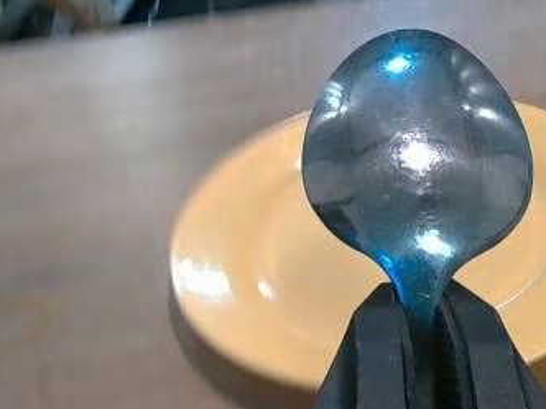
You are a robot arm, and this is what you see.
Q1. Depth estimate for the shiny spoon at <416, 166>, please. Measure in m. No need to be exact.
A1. 0.12 metres

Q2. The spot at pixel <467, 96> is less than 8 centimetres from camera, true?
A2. no

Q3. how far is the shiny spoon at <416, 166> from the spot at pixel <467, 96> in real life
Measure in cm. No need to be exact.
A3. 2 centimetres

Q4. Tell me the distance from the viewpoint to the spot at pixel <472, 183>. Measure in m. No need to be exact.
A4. 0.12 metres

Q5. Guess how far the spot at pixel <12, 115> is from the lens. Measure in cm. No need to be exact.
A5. 51 centimetres

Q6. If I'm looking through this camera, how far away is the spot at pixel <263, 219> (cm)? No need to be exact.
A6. 32 centimetres

